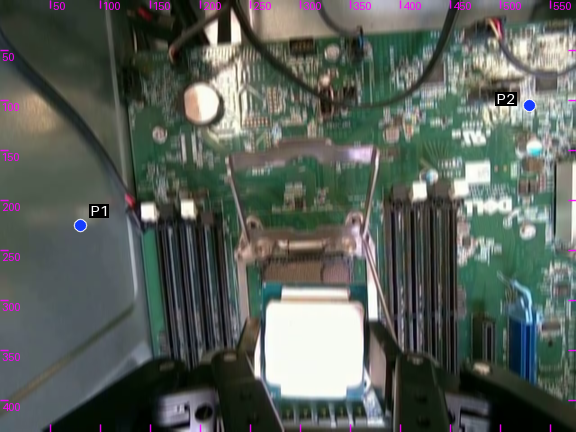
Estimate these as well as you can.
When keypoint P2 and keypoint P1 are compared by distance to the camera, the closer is keypoint P1.
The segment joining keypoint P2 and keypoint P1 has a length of 8.9 inches.
